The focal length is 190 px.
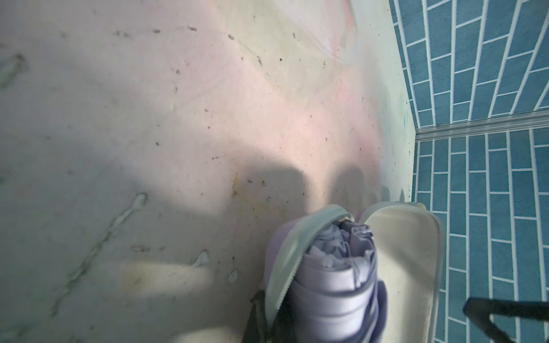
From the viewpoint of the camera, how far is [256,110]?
11.4 cm

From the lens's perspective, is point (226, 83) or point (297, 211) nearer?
point (226, 83)

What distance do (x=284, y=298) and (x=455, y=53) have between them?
2.020 ft

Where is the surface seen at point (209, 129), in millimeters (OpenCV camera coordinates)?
(-28, -24, 93)

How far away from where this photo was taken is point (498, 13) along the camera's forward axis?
348 millimetres

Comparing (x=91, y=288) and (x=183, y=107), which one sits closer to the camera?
(x=91, y=288)

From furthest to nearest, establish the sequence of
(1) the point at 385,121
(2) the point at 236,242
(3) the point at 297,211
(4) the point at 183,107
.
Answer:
(1) the point at 385,121, (3) the point at 297,211, (2) the point at 236,242, (4) the point at 183,107

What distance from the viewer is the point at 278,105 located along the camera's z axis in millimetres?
130

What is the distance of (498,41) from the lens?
0.39 meters

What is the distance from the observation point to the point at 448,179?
61.3cm

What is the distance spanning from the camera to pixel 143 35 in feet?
0.24

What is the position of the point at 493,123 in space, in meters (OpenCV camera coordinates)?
(0.658, -0.166, 0.563)

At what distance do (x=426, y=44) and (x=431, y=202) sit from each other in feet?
1.44

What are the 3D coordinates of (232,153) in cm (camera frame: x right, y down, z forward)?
(-1.9, -1.5, 10.2)

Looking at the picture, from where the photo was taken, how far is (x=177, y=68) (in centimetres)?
8.2

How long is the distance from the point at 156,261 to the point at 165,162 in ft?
0.12

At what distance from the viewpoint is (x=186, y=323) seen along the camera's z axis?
86 mm

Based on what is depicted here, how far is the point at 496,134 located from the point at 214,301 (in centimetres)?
86.9

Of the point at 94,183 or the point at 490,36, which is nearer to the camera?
the point at 94,183

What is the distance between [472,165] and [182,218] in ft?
2.73

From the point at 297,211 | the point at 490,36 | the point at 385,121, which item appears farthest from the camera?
the point at 490,36

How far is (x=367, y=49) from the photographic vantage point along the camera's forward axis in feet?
0.86

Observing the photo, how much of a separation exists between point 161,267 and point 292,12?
172 millimetres
